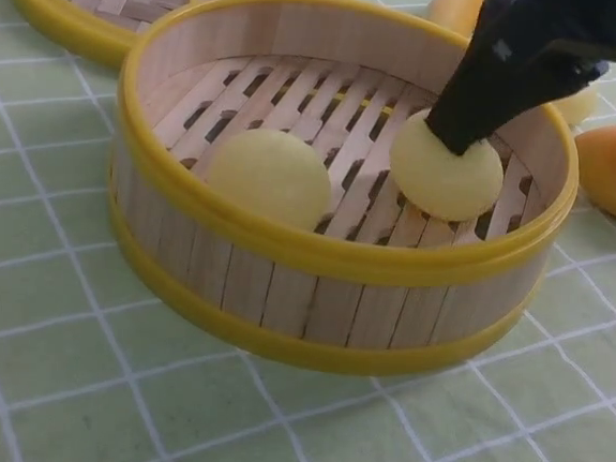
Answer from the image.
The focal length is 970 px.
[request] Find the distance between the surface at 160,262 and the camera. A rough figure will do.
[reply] 42 cm
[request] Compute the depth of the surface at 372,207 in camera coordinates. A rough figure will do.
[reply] 47 cm
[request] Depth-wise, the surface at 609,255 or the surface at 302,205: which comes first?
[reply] The surface at 302,205
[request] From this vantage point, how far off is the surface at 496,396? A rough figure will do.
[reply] 42 cm
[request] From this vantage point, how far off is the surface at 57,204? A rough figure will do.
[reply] 46 cm
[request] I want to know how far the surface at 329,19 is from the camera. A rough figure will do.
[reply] 55 cm
